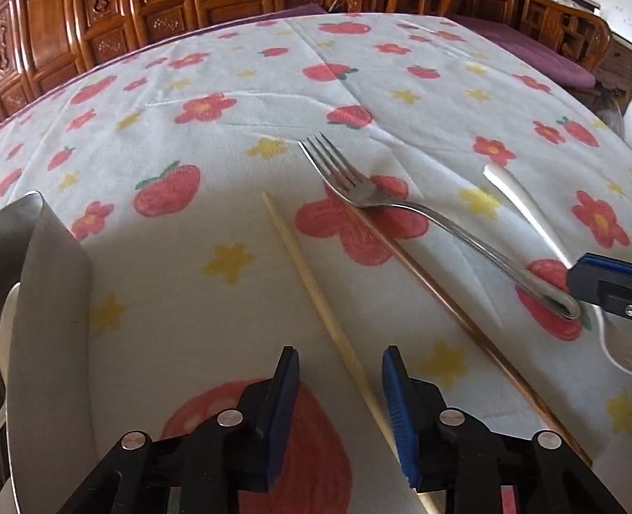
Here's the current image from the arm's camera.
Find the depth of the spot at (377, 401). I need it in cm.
12
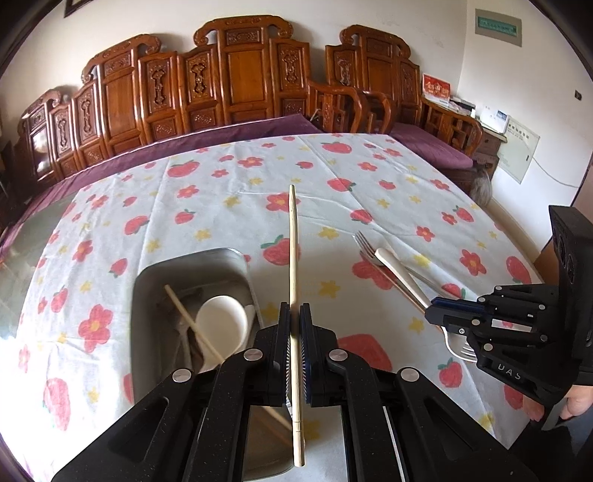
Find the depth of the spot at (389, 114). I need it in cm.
71
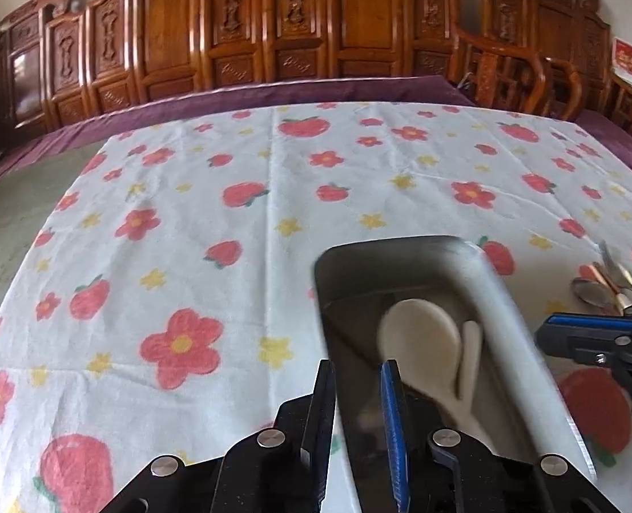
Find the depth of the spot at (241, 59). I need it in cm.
108
